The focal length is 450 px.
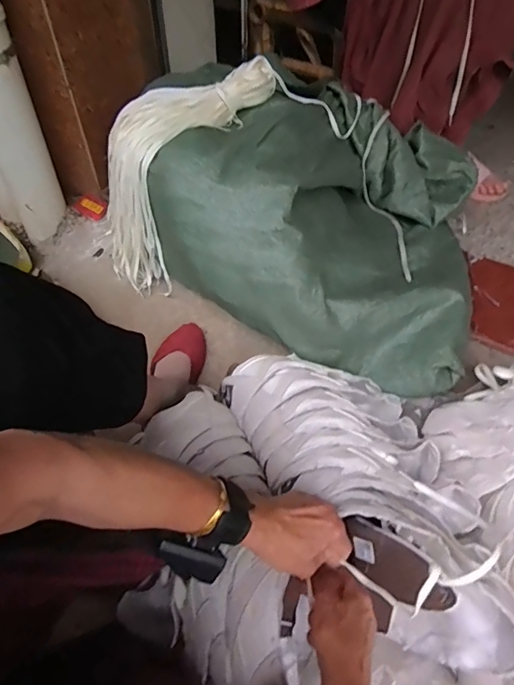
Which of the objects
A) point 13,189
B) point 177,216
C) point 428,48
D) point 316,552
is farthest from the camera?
point 13,189

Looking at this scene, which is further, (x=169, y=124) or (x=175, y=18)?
(x=175, y=18)

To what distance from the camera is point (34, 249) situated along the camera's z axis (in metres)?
1.016

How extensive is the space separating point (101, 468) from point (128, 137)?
1.939ft

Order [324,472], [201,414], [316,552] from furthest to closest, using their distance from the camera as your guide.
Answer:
[201,414]
[324,472]
[316,552]

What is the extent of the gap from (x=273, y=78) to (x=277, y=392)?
577mm

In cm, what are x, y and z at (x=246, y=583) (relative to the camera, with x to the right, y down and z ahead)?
(-1.2, 25.0, 48.9)

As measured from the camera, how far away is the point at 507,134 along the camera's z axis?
1.175 m

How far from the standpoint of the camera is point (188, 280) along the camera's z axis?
84.5cm

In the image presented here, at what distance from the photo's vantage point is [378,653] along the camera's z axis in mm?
575

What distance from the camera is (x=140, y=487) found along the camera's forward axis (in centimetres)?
35.7

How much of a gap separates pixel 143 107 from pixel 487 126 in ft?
3.123

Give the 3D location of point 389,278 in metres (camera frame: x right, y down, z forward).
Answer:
(0.226, -0.111, 0.770)

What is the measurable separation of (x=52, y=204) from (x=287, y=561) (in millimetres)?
954

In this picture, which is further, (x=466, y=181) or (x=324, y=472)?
(x=466, y=181)

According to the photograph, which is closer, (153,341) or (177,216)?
(177,216)

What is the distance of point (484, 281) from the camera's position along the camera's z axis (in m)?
0.885

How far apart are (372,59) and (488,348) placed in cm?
65.0

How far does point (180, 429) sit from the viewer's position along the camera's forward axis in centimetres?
60.0

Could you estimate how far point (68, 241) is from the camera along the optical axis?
102.6 cm

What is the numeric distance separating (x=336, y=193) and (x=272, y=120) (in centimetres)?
16.5

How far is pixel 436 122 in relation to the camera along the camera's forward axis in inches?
35.49

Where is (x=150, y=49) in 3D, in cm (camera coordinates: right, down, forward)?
(-22.4, -61.6, 89.9)
